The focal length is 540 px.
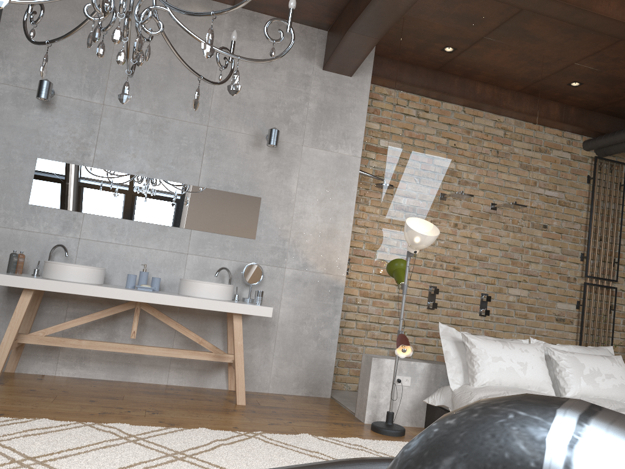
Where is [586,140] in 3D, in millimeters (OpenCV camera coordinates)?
(2563, -881, 5057)

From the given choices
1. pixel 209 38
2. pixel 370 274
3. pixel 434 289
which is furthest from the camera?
pixel 370 274

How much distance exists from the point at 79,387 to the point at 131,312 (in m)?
0.71

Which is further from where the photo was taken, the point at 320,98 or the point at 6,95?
the point at 320,98

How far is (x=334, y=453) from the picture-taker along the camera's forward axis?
320cm

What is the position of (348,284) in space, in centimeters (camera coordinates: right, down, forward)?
(36, 50, 545)

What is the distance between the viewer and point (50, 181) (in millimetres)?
4356

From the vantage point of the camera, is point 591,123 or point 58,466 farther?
point 591,123

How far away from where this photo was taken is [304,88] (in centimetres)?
500

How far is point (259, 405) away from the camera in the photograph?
4.20 m

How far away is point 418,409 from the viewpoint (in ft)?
13.8

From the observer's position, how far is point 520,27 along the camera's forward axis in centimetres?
457

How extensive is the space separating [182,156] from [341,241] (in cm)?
161

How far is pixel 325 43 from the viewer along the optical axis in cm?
508

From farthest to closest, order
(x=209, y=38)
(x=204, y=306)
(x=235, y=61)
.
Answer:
1. (x=235, y=61)
2. (x=204, y=306)
3. (x=209, y=38)

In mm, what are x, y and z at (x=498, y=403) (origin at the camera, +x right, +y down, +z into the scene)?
(142, 129, 414)

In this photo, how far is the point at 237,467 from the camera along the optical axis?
8.93ft

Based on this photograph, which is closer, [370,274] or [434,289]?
[434,289]

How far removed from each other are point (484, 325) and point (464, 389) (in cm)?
93

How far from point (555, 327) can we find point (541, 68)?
2.35 metres

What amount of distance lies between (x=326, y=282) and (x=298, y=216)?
2.15 feet

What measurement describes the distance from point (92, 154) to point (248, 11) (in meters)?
1.88

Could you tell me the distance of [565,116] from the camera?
16.4ft
